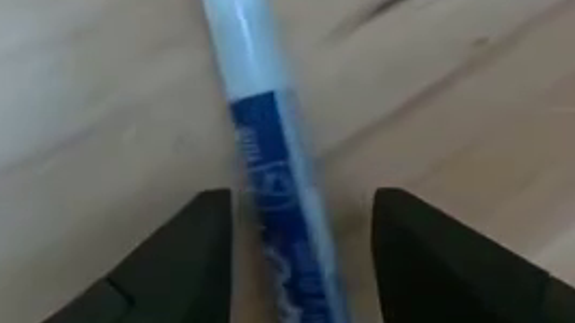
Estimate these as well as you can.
Work out how far the blue-and-white marker at (x=272, y=227) is from the camera's viewpoint. No need to be exact. -> 10 centimetres
Tell me the distance from the viewpoint to the spot at (x=270, y=121). No need to be exact. -> 10 centimetres
Report the point-to-point distance between the spot at (x=270, y=121) and the spot at (x=502, y=259). No need to be exact. -> 3 centimetres
Work out how far the spot at (x=485, y=149) is from the camera's viewpoint. No need to be exact. -> 11 centimetres
